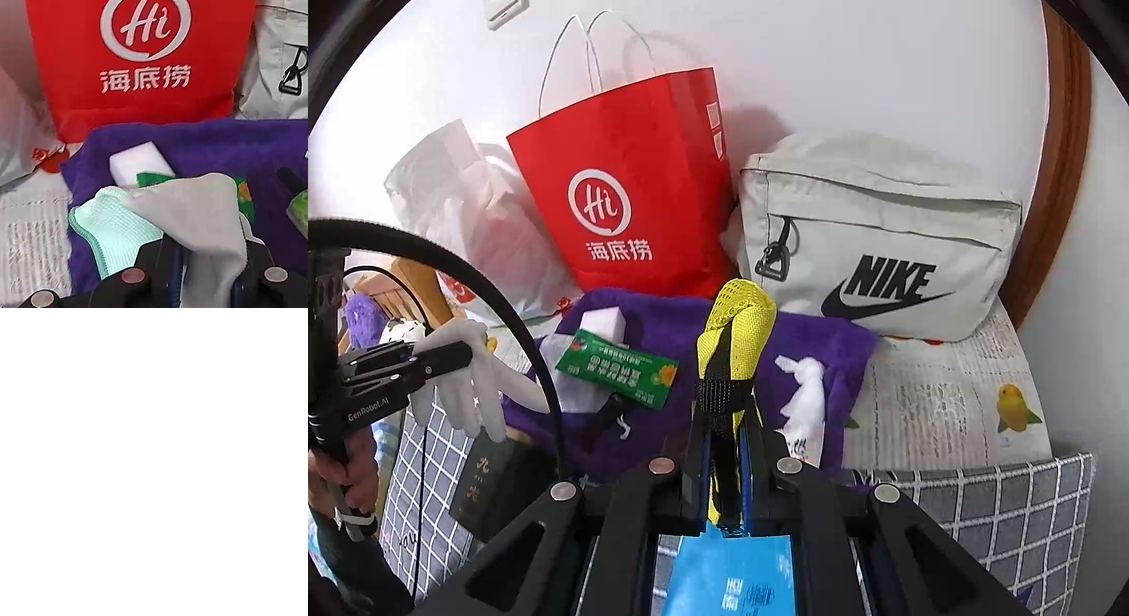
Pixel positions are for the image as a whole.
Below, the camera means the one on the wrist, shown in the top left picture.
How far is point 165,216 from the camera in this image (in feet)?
0.336

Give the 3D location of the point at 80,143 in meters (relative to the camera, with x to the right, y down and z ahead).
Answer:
(-0.095, -0.013, 0.371)

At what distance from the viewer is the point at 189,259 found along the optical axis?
10.3cm

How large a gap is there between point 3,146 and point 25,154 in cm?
3.7

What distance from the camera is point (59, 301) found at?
7.4 cm

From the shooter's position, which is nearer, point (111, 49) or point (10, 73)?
point (111, 49)

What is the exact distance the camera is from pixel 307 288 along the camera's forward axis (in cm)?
6.7

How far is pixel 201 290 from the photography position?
0.100 meters

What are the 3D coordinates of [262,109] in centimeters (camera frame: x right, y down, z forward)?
(14.3, -5.9, 37.2)

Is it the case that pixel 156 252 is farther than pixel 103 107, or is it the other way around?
pixel 103 107

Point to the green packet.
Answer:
(154, 180)

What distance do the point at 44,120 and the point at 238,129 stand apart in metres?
0.247

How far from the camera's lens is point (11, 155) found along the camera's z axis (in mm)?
294

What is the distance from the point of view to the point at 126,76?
301 mm

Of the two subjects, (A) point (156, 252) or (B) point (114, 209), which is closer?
(A) point (156, 252)

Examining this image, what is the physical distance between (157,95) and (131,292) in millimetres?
272

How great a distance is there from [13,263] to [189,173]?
0.219m

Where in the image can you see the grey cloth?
(207, 242)

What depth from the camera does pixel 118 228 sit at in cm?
14.2
